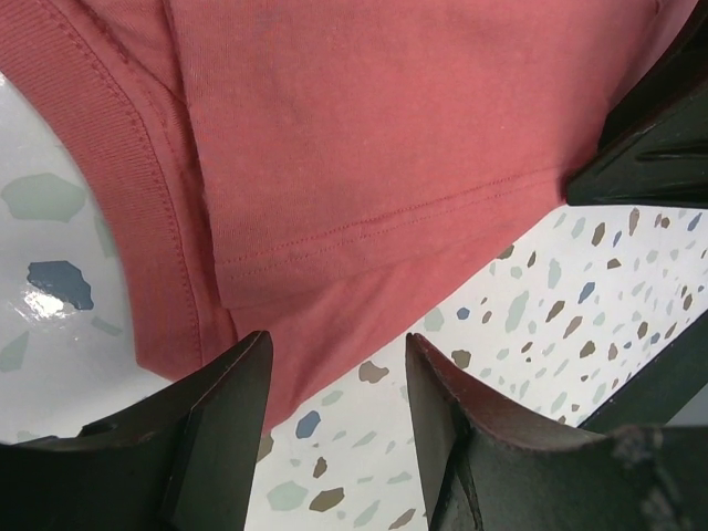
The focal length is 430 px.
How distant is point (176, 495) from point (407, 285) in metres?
0.141

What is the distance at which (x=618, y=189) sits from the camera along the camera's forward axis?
0.682 feet

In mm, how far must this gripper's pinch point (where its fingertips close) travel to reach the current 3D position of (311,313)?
34

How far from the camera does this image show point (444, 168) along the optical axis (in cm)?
18.6

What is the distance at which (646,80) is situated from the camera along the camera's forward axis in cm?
20.2

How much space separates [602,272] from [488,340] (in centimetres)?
10.9

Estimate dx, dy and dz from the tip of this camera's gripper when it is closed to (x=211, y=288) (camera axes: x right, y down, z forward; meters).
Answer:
(-0.047, -0.017, 0.011)

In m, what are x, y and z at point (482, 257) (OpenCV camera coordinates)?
(0.062, -0.006, 0.220)

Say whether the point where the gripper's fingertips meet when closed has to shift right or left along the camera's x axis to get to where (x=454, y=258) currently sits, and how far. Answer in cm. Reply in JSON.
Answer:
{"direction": "right", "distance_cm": 5.3}

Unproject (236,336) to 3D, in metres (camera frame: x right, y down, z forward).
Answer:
(-0.049, 0.027, 0.170)

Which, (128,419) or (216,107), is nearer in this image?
(128,419)

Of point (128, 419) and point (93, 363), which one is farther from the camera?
point (93, 363)

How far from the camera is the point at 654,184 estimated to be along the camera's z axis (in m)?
0.201

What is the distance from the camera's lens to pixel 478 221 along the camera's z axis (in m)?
0.207

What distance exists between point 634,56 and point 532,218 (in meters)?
0.089

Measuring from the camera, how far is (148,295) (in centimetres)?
15.0

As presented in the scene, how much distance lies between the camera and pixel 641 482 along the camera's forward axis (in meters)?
0.033

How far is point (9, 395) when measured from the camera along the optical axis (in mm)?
143

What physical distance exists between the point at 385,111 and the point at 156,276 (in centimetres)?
10.2

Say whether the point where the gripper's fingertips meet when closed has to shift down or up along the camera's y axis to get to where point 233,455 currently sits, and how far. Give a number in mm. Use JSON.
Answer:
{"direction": "down", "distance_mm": 19}

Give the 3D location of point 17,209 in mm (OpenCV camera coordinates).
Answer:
(-102, -18, 127)

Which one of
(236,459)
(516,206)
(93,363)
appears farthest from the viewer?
(516,206)

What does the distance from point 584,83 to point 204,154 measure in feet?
0.574

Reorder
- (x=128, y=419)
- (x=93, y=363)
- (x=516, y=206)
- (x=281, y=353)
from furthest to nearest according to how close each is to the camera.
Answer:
(x=516, y=206) > (x=281, y=353) > (x=93, y=363) > (x=128, y=419)

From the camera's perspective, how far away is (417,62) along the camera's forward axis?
0.523 ft

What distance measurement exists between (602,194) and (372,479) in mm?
201

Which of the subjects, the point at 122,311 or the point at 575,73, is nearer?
the point at 122,311
